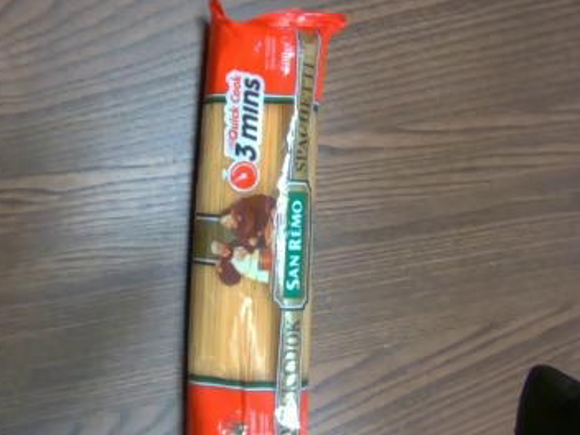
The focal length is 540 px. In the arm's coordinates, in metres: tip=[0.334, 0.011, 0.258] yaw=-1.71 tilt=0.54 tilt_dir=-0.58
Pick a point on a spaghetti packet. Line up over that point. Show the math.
Spaghetti packet: at (249, 295)
Spot straight below the gripper: (126, 265)
Offset right in the image: about 0.073 m
Offset up in the image: about -0.017 m
Image right, in the arm's axes = (cos(yaw), sin(yaw)) = (cos(-1.71), sin(-1.71)) = (-0.139, -0.990)
Image up, in the arm's axes = (-sin(yaw), cos(yaw)) = (0.990, -0.139)
Move = offset right * image right + offset up * image up = 0.073 * (-0.139, -0.990) + (-0.017) * (0.990, -0.139) = (-0.027, -0.070) m
Target = tip + move = (0.334, 0.011) + (-0.027, -0.070) = (0.307, -0.059) m
Length of the move = sqrt((-0.027)^2 + (-0.070)^2) = 0.075 m
Lined up to begin with (within 0.02 m)? 0.075 >= 0.02, so no
